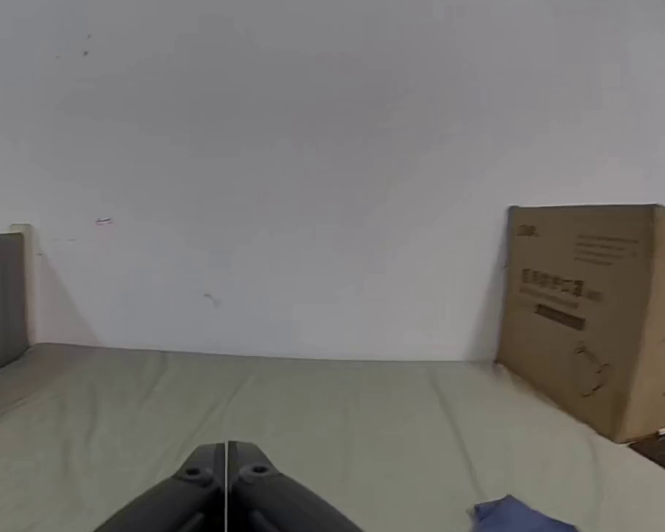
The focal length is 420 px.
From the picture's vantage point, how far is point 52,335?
3.558ft

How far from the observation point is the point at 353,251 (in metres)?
1.222

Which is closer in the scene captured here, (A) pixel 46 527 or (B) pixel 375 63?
(A) pixel 46 527

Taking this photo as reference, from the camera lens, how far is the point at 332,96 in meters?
1.168

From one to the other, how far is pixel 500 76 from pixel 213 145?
0.963m

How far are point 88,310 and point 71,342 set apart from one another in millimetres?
128

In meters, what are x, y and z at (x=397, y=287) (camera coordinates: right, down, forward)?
(0.196, 0.064, 1.256)

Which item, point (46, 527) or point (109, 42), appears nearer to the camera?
point (46, 527)

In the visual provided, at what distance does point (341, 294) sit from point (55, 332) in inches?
35.62

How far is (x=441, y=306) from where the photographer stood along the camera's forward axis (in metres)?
1.287

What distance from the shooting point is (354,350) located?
125.3cm

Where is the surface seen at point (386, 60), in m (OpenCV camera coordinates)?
(0.191, -0.620, 1.184)

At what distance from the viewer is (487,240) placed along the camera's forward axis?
4.243ft

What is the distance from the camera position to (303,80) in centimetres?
114.8

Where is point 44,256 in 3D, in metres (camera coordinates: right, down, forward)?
(-0.875, -0.036, 1.058)

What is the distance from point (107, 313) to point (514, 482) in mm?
1132

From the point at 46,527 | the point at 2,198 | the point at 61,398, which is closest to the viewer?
the point at 46,527

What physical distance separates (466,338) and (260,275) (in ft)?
2.267

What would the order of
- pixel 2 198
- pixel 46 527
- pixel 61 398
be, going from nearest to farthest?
1. pixel 46 527
2. pixel 61 398
3. pixel 2 198

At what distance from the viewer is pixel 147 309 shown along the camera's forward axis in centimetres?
113.4

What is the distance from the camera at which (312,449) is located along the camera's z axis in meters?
0.687

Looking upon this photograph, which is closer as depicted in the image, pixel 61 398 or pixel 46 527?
pixel 46 527

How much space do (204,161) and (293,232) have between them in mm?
328
